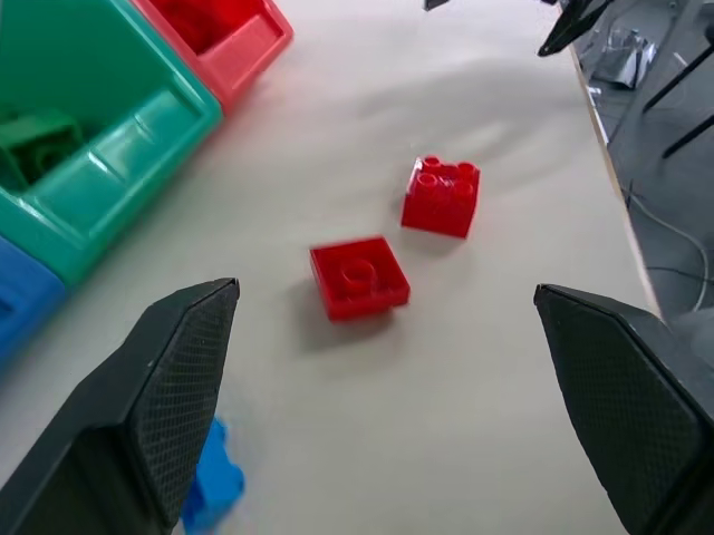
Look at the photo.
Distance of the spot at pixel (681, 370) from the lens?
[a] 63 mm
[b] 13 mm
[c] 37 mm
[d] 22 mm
[a]
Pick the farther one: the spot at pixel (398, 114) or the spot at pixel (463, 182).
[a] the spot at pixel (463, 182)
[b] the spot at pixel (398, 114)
[b]
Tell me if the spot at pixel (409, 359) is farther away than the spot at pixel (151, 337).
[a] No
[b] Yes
[b]
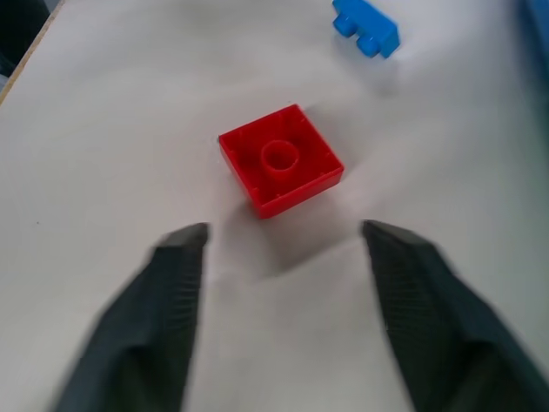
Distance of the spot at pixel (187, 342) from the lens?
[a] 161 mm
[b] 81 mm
[b]
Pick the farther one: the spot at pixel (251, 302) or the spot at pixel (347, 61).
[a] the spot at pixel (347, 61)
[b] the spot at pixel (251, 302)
[a]
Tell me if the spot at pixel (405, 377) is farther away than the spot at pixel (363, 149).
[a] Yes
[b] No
[b]
